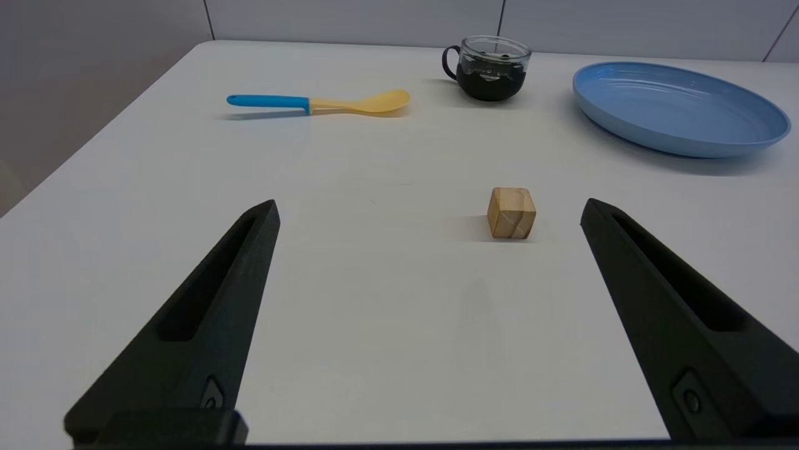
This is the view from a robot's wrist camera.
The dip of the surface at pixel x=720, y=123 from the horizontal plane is 3 deg.
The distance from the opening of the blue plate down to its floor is 2.3 centimeters.
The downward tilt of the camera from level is 41 deg.
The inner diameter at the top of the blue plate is 19.5 centimeters.
